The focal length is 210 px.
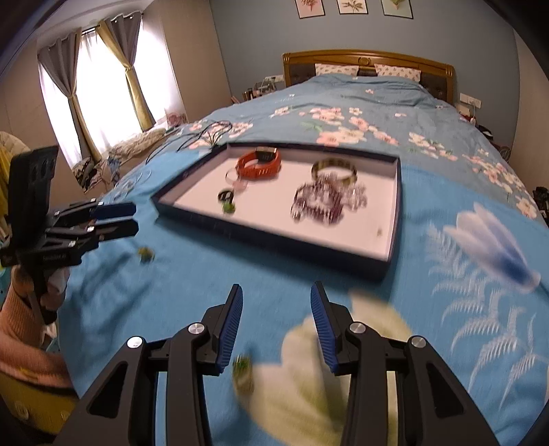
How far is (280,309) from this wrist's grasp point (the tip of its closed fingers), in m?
0.029

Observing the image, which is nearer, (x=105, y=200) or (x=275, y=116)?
(x=105, y=200)

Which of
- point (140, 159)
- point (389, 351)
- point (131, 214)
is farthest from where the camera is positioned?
point (140, 159)

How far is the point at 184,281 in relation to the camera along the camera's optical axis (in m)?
0.184

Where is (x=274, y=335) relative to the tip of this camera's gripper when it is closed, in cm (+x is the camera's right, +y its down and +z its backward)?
(-0.2, 3.3, -1.0)

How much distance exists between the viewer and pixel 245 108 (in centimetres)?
112.5

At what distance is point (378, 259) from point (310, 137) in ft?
1.523

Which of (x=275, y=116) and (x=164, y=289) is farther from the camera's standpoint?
(x=275, y=116)

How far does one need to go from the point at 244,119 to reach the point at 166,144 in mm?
430

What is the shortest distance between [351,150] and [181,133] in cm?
102.6

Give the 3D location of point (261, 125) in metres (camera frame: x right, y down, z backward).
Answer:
(-0.049, -0.379, -0.641)

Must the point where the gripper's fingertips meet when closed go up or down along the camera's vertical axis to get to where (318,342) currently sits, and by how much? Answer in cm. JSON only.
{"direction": "down", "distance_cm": 3.5}

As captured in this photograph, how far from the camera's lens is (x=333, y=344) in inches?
2.88

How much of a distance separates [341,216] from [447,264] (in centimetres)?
12.1

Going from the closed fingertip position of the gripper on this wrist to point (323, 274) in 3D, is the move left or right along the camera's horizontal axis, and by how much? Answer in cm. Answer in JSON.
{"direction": "right", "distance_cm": 3.8}

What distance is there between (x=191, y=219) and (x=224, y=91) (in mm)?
2951

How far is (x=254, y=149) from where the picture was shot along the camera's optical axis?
338 mm

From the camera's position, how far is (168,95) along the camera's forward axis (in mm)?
1902

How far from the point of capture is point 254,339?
0.139 meters

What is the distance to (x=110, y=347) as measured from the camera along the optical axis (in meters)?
0.136

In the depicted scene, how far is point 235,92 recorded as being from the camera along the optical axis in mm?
2404

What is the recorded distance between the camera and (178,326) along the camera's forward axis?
0.152 meters

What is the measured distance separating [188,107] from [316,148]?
8.149ft

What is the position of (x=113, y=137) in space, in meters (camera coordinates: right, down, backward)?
(-1.852, -1.141, -1.665)

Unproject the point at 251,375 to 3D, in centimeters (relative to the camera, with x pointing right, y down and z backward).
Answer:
(-1.6, 9.2, -11.9)

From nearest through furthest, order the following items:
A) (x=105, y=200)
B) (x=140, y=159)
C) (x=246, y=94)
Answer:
(x=105, y=200), (x=140, y=159), (x=246, y=94)

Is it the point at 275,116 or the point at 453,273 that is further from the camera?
the point at 275,116
